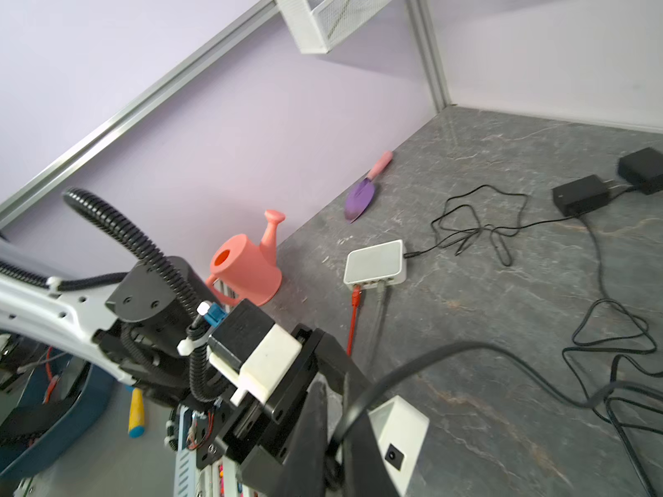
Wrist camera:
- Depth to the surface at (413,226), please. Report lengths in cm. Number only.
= 51.0
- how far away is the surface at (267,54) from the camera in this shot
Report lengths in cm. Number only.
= 56.2
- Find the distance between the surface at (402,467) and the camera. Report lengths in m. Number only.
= 0.157
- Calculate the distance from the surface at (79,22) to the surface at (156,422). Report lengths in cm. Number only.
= 66.3
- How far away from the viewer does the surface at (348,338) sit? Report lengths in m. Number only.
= 0.435
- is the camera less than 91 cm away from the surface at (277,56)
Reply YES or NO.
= YES
